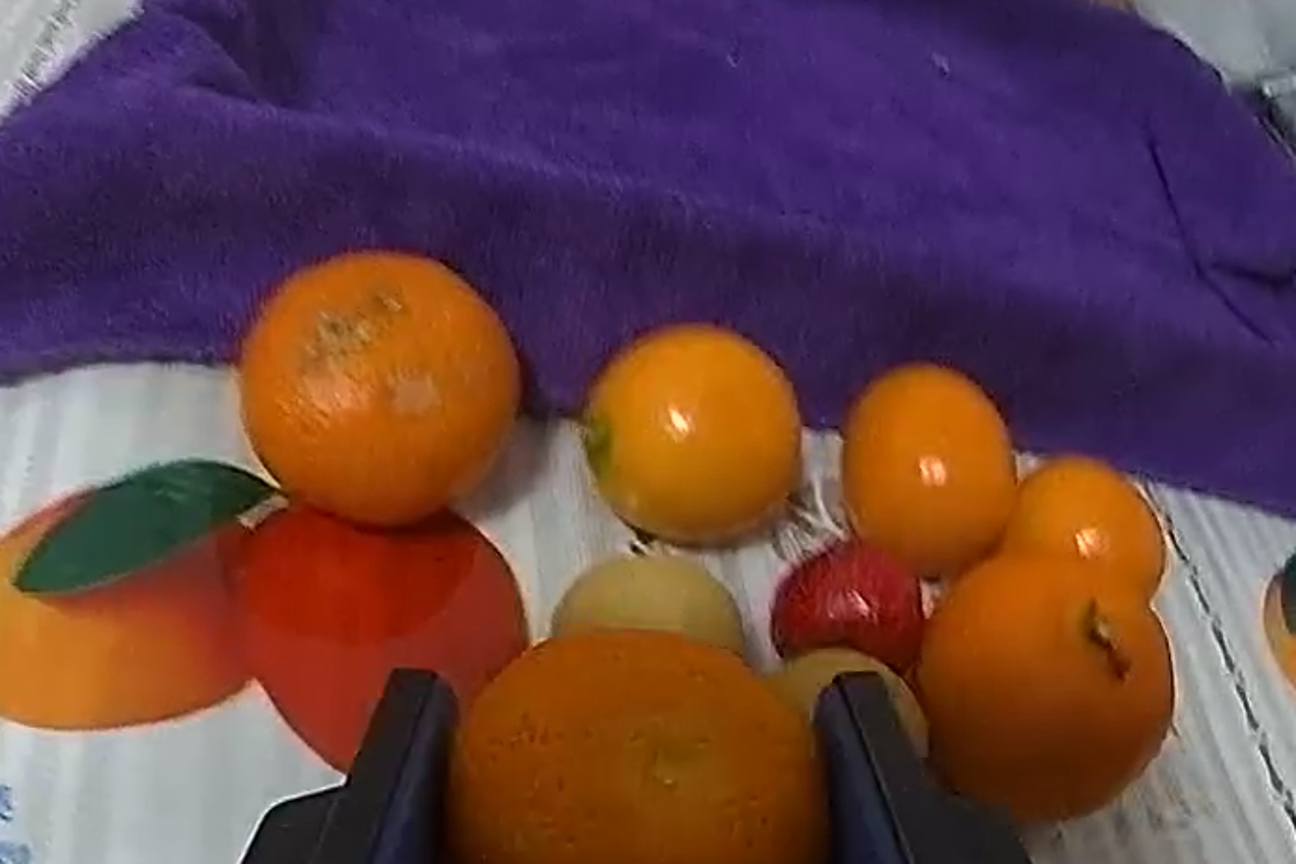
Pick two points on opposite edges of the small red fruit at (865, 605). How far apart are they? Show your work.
Physical size ≈ 2.3 cm
Edges: (774, 593), (924, 614)
Size in the image = √((924 − 774)² + (614 − 593)²) = 151 px
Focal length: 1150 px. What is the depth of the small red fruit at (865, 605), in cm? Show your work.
Distance from the camera = focal length × physical size ÷ size in the image = 1150 × 2.3 ÷ 151 = 17.5 cm
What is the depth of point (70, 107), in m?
0.16
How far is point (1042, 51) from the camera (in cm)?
38.3
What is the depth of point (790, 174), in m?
0.28
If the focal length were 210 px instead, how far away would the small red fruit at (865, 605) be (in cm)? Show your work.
Distance from the camera = focal length × physical size ÷ size in the image = 210 × 2.3 ÷ 151 = 3.2 cm
